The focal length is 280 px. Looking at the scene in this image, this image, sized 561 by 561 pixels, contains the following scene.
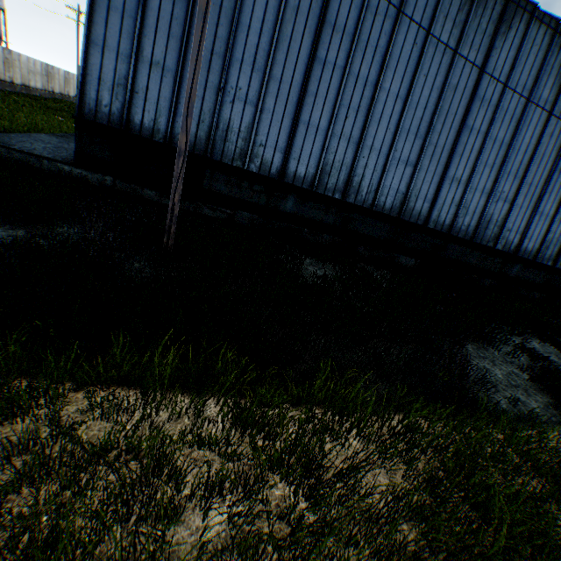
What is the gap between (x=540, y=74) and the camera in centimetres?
1237

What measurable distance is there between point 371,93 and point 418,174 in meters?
3.96

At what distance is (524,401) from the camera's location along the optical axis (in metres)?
6.36

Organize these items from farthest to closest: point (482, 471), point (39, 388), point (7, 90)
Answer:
point (7, 90), point (482, 471), point (39, 388)

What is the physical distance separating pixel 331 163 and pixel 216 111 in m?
4.84

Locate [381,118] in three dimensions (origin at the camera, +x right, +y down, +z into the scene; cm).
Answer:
(416, -665, 1153)

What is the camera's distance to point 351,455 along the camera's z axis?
149 inches

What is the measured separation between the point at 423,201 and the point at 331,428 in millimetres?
12121

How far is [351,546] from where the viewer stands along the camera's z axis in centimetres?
286

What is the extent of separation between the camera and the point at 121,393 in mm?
3564

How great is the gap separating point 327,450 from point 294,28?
1298 cm

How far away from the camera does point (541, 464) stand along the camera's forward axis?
4508 mm

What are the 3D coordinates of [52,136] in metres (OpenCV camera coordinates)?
(-10.40, -6.57, 12.78)

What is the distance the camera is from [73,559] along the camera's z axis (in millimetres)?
2129

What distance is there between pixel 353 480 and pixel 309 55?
12850mm

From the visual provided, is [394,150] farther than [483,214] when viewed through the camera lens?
No

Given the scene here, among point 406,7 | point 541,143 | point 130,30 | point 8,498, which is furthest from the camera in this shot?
point 541,143

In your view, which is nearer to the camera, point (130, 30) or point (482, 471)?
point (482, 471)

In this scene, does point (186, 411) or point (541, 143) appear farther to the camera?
point (541, 143)

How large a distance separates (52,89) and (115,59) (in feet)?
123

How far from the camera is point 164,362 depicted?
3721 mm

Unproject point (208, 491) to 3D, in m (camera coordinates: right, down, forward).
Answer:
(-0.68, 1.97, 2.62)

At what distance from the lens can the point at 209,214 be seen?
11.1 meters
